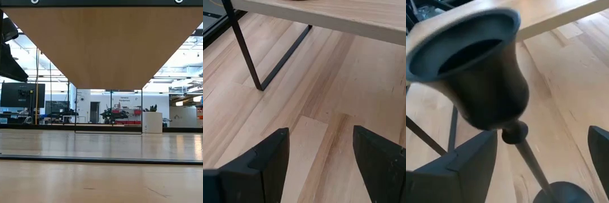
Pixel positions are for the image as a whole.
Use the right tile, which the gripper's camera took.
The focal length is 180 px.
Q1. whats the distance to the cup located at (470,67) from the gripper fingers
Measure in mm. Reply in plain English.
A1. About 79 millimeters straight-line.

